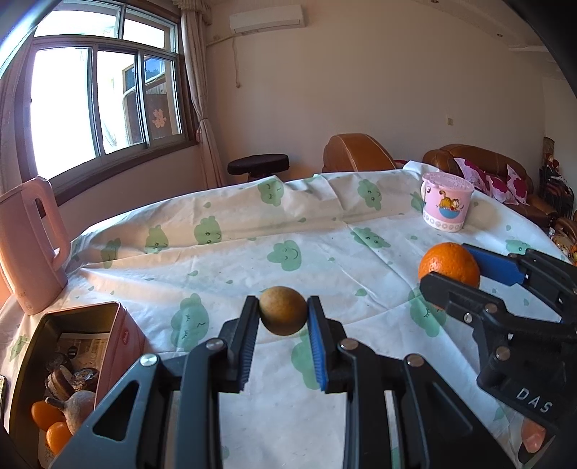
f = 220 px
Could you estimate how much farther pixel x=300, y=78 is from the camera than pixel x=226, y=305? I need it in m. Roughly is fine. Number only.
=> 1.6
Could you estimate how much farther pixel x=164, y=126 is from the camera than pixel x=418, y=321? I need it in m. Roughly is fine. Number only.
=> 1.5
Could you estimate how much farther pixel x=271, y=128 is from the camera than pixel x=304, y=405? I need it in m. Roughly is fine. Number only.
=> 2.0
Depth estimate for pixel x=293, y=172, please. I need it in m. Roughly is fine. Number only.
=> 2.4
